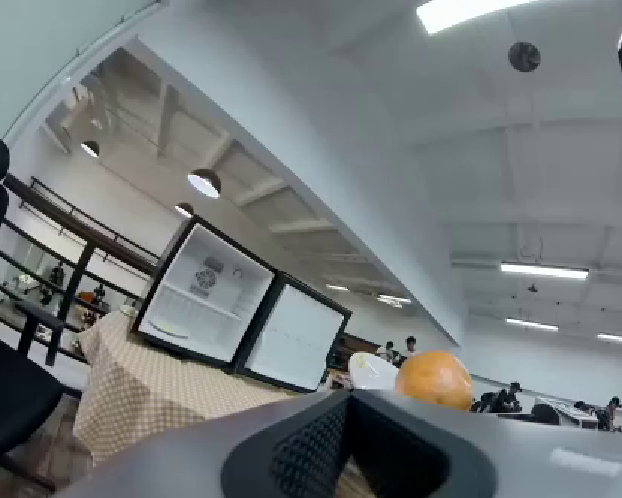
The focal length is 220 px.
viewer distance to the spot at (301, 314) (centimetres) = 96
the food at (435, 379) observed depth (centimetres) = 15
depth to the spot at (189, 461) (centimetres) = 4
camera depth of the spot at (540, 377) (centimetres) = 298
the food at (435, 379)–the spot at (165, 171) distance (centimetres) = 534
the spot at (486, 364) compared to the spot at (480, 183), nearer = spot at (480, 183)
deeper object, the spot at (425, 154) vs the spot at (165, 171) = spot at (165, 171)
